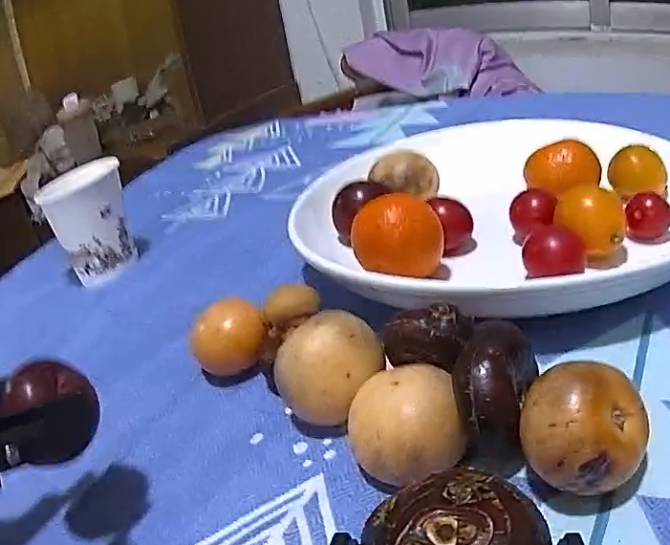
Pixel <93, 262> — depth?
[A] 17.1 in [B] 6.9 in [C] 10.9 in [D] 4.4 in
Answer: [A]
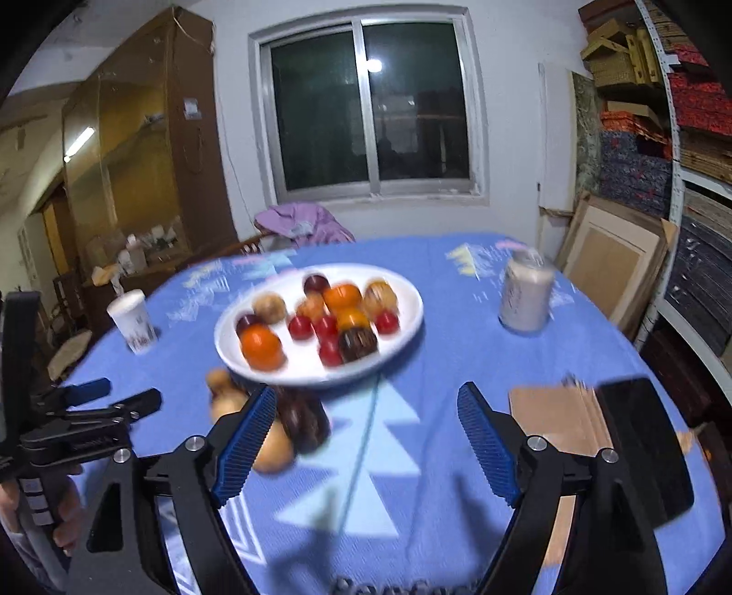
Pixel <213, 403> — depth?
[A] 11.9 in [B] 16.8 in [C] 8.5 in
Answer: [C]
